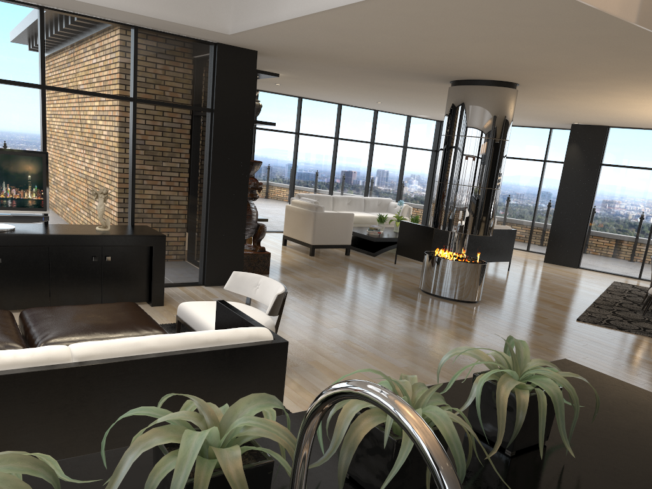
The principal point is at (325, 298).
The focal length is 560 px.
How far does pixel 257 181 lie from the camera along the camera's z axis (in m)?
7.36

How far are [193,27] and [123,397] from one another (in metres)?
4.28

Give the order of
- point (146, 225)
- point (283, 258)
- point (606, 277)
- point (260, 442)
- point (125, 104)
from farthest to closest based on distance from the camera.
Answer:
point (606, 277) → point (283, 258) → point (146, 225) → point (125, 104) → point (260, 442)

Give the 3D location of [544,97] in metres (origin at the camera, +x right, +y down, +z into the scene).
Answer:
(2.98, -2.75, 7.69)

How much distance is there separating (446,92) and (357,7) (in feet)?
14.6

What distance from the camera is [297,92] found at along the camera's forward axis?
34.1 ft

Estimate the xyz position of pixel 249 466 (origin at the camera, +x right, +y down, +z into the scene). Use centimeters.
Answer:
(-12, 26, 87)

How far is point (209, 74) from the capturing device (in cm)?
624

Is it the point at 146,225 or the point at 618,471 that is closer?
the point at 618,471

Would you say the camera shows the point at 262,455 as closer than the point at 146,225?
Yes

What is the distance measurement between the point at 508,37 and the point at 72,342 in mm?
3962

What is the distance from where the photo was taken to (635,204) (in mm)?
10540

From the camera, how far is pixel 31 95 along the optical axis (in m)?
5.36

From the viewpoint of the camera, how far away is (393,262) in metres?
9.77

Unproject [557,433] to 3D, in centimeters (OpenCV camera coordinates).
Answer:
(59, 34, 143)

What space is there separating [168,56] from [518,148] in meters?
9.09

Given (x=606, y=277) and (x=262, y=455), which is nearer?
(x=262, y=455)

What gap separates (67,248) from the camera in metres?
5.24

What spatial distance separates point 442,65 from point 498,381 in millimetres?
5595

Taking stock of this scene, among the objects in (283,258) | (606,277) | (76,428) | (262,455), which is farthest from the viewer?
(606,277)

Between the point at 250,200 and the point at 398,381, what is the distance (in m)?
6.73

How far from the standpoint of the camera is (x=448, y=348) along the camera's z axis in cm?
543

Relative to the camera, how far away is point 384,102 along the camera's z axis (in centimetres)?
1056
